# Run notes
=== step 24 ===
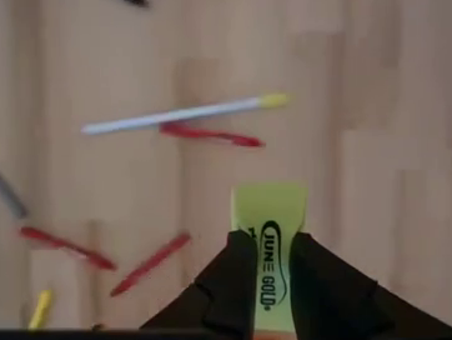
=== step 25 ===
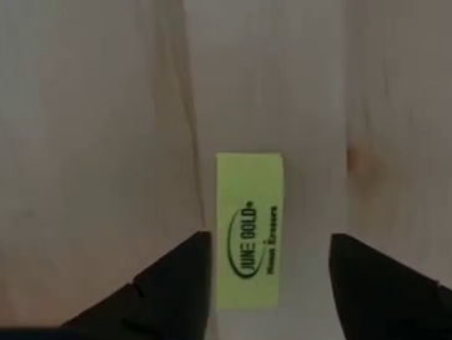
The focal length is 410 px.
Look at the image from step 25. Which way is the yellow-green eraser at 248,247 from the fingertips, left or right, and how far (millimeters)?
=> 8 millimeters to the left
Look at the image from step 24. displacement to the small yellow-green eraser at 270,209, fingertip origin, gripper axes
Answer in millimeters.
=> 3 millimeters to the left; 15 millimeters up; 3 millimeters back
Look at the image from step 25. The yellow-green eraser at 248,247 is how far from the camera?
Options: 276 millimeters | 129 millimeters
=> 129 millimeters
